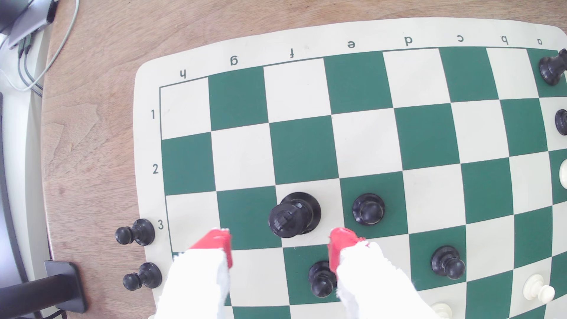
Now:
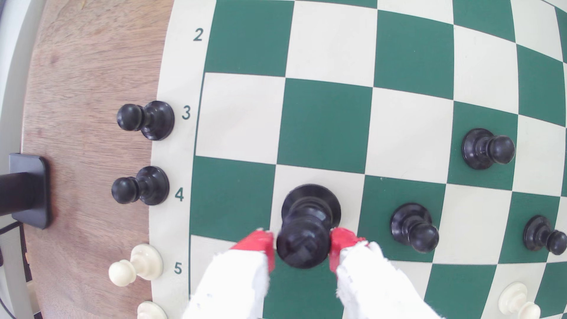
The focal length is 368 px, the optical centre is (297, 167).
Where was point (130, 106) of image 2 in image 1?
[122, 229]
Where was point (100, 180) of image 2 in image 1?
[116, 275]
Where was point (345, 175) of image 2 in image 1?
[270, 250]
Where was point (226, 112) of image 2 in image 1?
[185, 221]
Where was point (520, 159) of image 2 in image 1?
[412, 206]
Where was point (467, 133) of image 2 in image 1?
[355, 201]
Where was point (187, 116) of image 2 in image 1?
[161, 227]
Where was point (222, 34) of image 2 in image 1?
[170, 166]
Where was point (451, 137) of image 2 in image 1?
[343, 206]
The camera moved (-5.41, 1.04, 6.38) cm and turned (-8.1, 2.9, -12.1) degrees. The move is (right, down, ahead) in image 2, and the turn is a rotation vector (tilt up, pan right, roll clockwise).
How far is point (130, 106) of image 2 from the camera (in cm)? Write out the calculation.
In image 1: (122, 229)
Lens distortion: too large to triangulate
Depth by eye ≈ 13.0 cm
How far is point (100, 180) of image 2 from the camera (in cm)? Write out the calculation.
In image 1: (116, 275)
Lens distortion: too large to triangulate
Depth by eye ≈ 16.4 cm
